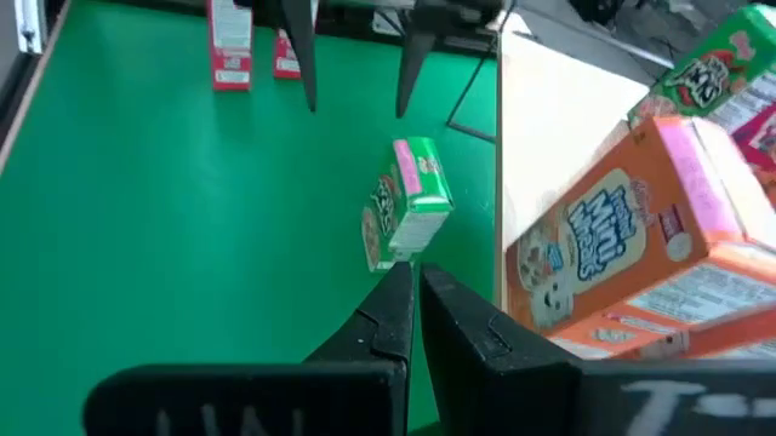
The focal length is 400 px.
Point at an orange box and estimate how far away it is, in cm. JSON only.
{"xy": [643, 259], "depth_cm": 15.1}
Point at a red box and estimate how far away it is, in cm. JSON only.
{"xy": [230, 18], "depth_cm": 39.6}
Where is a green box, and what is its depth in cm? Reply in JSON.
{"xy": [408, 207], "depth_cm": 29.8}
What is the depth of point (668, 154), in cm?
15.4
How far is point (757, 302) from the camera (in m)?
0.140
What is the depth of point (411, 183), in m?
0.303
